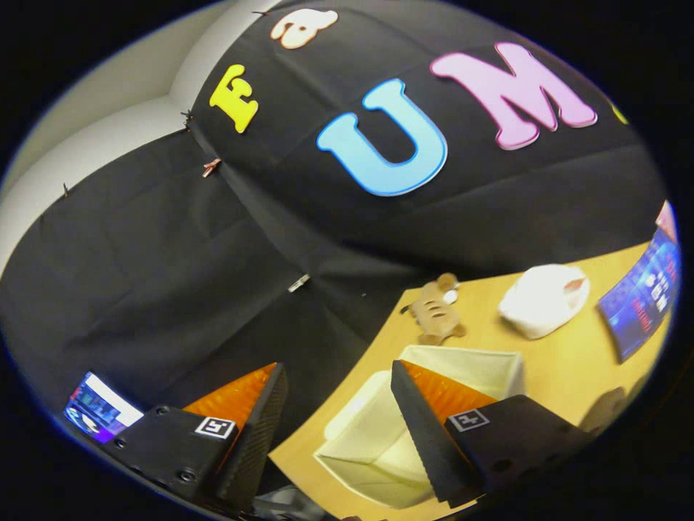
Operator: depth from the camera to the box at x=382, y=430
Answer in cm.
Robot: 29 centimetres.
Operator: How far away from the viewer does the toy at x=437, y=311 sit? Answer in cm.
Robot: 55 centimetres.
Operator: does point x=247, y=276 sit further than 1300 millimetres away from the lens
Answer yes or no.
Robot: No.
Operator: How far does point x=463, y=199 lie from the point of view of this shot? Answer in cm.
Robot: 56 centimetres.
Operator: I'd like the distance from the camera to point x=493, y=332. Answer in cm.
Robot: 43 centimetres.
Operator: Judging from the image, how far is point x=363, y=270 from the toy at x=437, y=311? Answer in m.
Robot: 0.45 metres.
